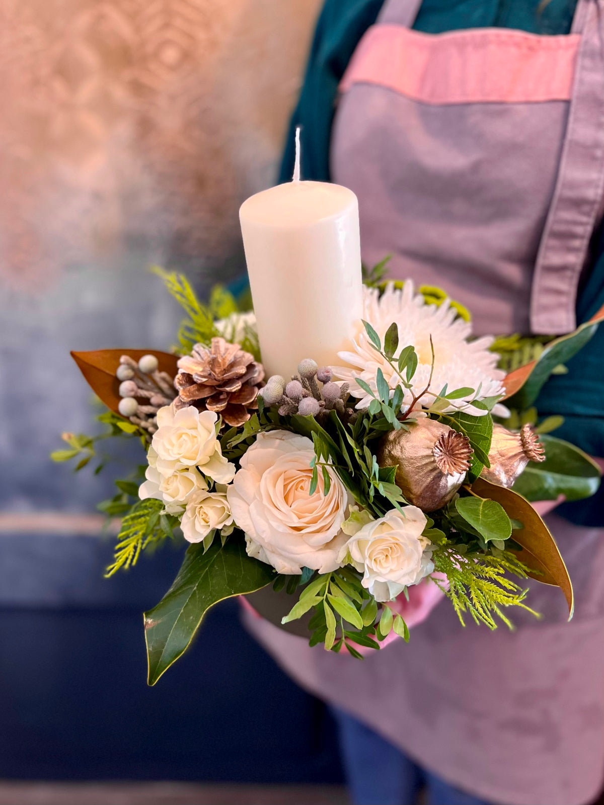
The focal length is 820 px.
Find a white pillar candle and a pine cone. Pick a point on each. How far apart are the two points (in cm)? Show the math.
White pillar candle: pixel (302, 270), depth ≈ 40.0 cm
Pine cone: pixel (220, 381), depth ≈ 42.2 cm
Difference in the image plane ≈ 6.8 cm
Depth difference = 42.2 - 40.0 = 2.2 cm
Distance = sqrt(difference in the image plane^2 + depth difference^2) = sqrt(6.8^2 + 2.2^2) = 7.1 cm
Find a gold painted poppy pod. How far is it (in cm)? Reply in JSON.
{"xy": [427, 462], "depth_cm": 38.9}
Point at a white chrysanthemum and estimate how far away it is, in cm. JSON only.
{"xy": [418, 333], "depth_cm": 44.8}
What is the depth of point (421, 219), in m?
0.641
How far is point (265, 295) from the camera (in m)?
0.416
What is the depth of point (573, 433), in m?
0.577
